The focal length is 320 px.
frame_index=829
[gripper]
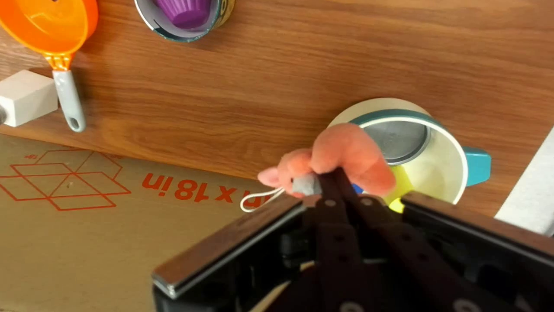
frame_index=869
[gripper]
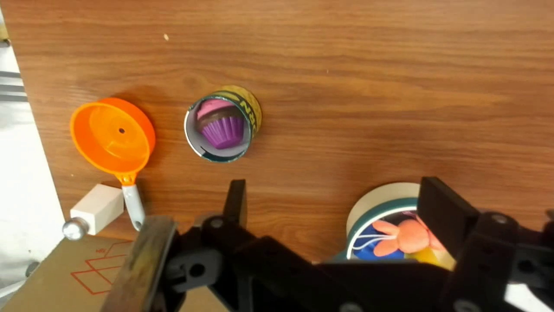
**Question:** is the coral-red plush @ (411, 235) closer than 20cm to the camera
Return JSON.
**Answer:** {"answer": false}

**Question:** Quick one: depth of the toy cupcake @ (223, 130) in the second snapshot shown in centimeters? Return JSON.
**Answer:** {"answer_cm": 30}

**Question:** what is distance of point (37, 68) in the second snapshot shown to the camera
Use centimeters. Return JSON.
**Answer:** {"answer_cm": 36}

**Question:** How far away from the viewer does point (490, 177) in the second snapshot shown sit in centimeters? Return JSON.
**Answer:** {"answer_cm": 33}

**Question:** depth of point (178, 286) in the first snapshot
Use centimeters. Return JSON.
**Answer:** {"answer_cm": 8}

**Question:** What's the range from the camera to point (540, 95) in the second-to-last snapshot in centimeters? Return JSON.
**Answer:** {"answer_cm": 28}

